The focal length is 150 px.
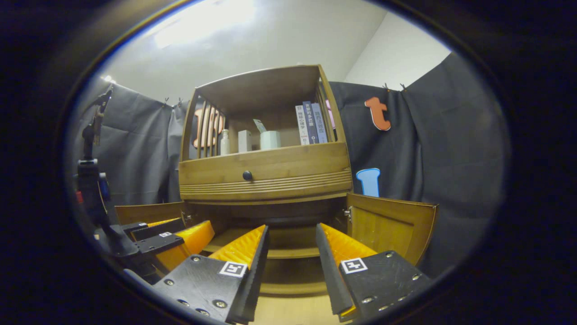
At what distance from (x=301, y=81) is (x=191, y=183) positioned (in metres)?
0.642

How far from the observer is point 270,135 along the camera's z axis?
0.520 m

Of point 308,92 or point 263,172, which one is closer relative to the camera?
point 263,172

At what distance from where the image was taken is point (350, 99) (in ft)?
2.795

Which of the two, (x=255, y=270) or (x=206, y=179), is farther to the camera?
(x=206, y=179)

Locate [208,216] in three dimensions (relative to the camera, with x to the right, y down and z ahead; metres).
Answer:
(-0.327, 0.235, 0.491)

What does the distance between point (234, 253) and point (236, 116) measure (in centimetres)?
83.7

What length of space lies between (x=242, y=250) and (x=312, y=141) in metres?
0.574

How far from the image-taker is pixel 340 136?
40.3 cm

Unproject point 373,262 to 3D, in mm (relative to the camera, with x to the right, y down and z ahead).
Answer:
(50, 65, 56)

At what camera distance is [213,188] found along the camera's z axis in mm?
353

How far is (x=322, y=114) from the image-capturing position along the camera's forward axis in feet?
2.076

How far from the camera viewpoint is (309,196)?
0.357m

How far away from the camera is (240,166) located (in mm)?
360

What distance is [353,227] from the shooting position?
1.159ft

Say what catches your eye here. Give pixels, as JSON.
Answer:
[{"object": "tripod stand", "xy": [92, 180]}]

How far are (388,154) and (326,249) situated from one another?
93.1 centimetres

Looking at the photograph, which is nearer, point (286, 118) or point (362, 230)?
point (362, 230)
